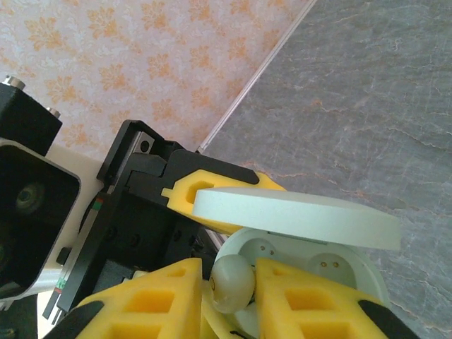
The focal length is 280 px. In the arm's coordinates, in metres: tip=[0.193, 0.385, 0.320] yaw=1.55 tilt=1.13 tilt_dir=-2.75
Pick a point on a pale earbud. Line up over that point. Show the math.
Pale earbud: pixel (232, 283)
Spot straight below the gripper: (229, 271)
Error right in the picture ≈ 0.005 m
Error up in the picture ≈ -0.005 m
Picture right, in the arm's axes = (cos(yaw), sin(yaw)) = (cos(1.55), sin(1.55)) = (0.021, 1.000)
Picture up, in the arm's axes = (-sin(yaw), cos(yaw)) = (-1.000, 0.021)
Move = error right × picture right + error up × picture up = 0.005 × (0.021, 1.000) + (-0.005) × (-1.000, 0.021) = (0.005, 0.005) m
Goal = tip + move = (0.193, 0.385) + (0.005, 0.005) = (0.198, 0.390) m
Length of the move = √(0.005² + 0.005²) = 0.007 m
Lined up to begin with (within 0.02 m)? 0.007 < 0.02, so yes
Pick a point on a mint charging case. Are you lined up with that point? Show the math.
Mint charging case: pixel (296, 217)
Spot straight below the gripper: (229, 271)
Error right in the picture ≈ 0.035 m
Error up in the picture ≈ 0.006 m
Picture right, in the arm's axes = (cos(yaw), sin(yaw)) = (cos(1.55), sin(1.55)) = (0.021, 1.000)
Picture up, in the arm's axes = (-sin(yaw), cos(yaw)) = (-1.000, 0.021)
Move = error right × picture right + error up × picture up = 0.035 × (0.021, 1.000) + 0.006 × (-1.000, 0.021) = (-0.005, 0.035) m
Goal = tip + move = (0.193, 0.385) + (-0.005, 0.035) = (0.188, 0.420) m
Length of the move = √((-0.005)² + 0.035²) = 0.035 m
Lined up (within 0.02 m)? 0.035 ≥ 0.02, so no
